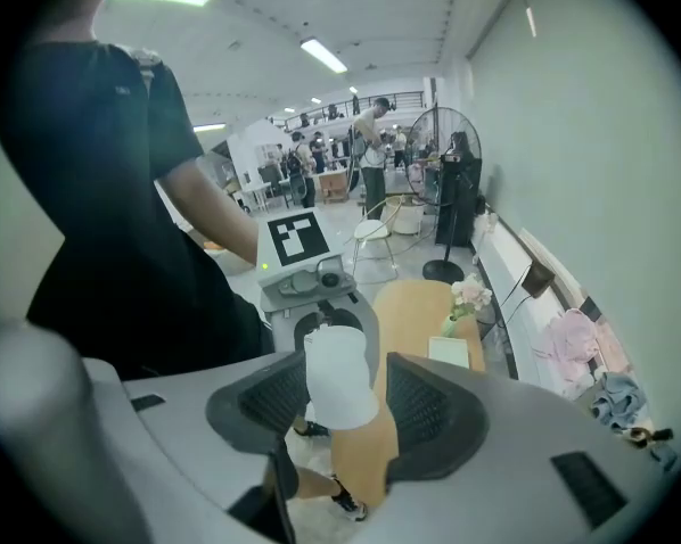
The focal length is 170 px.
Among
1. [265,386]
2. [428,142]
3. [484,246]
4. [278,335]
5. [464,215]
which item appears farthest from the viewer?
[428,142]

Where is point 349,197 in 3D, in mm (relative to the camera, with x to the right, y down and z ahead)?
(210, -1924, 4206)

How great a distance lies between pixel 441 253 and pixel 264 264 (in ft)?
6.990

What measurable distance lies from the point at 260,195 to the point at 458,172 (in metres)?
4.971

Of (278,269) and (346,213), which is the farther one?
(346,213)

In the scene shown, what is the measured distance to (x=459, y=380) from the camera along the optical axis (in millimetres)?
60

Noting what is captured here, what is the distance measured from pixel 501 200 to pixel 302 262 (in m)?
2.172

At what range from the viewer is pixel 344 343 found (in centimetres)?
12.5

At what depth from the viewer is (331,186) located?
13.074ft

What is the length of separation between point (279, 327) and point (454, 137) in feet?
7.173

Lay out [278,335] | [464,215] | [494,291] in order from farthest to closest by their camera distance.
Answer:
[464,215] → [494,291] → [278,335]

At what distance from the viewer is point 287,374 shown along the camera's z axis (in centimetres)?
8.7

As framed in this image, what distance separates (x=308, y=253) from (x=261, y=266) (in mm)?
46

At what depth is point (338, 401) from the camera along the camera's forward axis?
0.335 feet

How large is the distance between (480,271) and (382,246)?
1196mm

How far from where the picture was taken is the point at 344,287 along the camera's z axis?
0.179 metres

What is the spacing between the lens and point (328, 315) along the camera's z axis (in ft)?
0.618

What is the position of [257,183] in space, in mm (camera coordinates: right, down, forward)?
(-2466, -2599, 4508)

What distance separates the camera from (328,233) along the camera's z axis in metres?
0.177

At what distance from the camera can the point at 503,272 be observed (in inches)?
39.67

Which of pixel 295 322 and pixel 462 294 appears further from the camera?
pixel 462 294

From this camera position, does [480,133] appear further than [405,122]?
No

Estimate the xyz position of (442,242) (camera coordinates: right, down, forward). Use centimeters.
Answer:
(128.3, -36.5, 194.6)
